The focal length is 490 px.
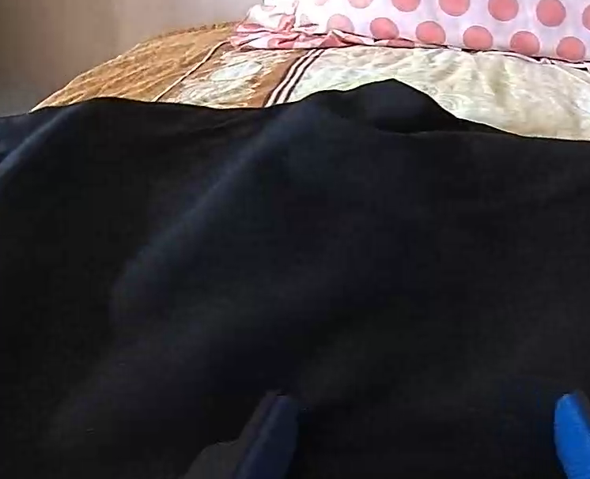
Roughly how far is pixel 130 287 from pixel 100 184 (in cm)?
6.4

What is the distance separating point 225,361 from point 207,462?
47 mm

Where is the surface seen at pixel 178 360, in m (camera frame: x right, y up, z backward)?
(-0.034, -0.033, -0.133)

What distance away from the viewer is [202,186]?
0.641ft

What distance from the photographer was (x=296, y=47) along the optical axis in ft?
1.433

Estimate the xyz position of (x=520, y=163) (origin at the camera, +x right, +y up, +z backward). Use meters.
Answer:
(0.091, 0.033, -0.183)

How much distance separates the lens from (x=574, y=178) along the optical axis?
0.580 ft

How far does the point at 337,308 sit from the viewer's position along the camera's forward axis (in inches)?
5.55

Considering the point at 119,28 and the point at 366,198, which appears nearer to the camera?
the point at 366,198

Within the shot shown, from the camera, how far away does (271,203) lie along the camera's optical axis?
173 millimetres

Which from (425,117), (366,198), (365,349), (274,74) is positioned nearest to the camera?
(365,349)

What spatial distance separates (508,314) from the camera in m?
0.133

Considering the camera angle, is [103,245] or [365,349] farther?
[103,245]

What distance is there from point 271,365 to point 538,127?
23.3 centimetres

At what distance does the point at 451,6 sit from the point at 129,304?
382 millimetres

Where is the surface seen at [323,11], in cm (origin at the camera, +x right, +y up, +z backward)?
(1.6, 22.4, -44.3)

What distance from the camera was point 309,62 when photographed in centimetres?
38.7

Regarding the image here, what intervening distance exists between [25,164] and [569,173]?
240mm

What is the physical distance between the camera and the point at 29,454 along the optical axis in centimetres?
11.5

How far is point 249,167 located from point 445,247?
0.080 metres

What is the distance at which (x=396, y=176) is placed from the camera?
0.176 m

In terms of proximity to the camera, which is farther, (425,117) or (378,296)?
(425,117)

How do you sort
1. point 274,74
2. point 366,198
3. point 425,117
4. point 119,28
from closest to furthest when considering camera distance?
1. point 366,198
2. point 425,117
3. point 274,74
4. point 119,28
